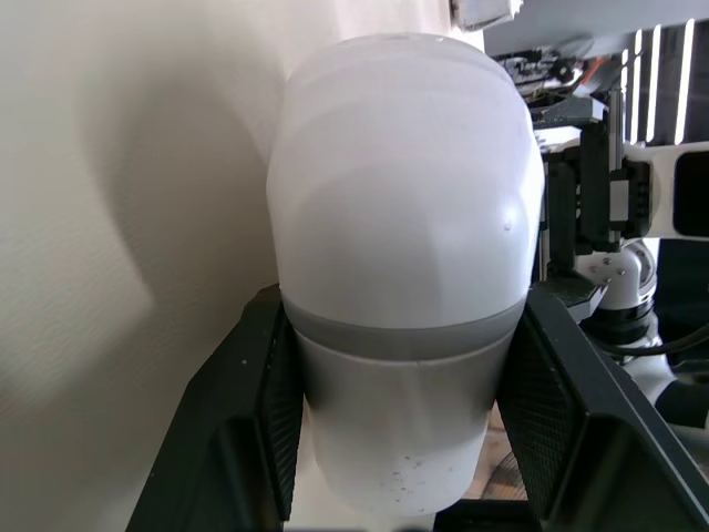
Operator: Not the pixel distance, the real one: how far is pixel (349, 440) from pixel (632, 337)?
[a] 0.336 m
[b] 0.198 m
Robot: a
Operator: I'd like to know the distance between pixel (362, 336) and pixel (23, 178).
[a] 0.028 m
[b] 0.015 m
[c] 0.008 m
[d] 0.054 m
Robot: d
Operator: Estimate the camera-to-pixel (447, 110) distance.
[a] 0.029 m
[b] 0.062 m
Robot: b
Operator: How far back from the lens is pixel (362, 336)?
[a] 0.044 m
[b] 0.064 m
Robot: b
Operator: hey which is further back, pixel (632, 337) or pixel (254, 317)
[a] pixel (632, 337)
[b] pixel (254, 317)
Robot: a
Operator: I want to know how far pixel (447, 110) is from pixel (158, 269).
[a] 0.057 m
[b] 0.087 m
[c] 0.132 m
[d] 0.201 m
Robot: a
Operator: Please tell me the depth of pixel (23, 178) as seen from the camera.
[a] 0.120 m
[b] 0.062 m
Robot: b
